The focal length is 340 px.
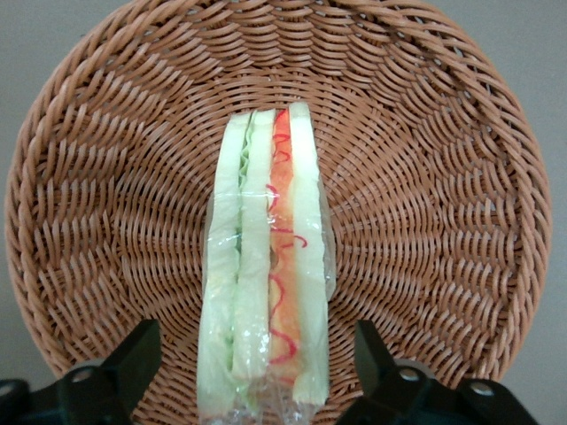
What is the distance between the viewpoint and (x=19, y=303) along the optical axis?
194 millimetres

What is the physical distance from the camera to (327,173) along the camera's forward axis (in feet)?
0.70

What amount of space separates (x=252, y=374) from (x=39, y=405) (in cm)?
6.3

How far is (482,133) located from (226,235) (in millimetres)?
140

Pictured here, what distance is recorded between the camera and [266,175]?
0.16 metres

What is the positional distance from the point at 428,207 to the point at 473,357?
3.61 inches

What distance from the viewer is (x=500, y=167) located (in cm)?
17.8

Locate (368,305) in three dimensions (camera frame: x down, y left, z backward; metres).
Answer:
(0.060, -0.056, -0.233)

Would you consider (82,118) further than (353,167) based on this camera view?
No

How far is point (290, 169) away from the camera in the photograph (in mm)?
161

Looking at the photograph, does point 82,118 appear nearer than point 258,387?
No

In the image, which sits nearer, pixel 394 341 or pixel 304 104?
pixel 304 104

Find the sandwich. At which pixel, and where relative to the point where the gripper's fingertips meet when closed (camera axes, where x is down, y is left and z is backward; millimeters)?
[266,265], offset (-33, -4, 27)

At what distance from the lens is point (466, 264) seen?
8.33 inches

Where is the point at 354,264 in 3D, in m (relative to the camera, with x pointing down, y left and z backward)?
(0.031, -0.045, -0.226)

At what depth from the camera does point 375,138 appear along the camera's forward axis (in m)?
0.21

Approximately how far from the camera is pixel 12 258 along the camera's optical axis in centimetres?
18.8

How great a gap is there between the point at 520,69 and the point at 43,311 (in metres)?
0.33
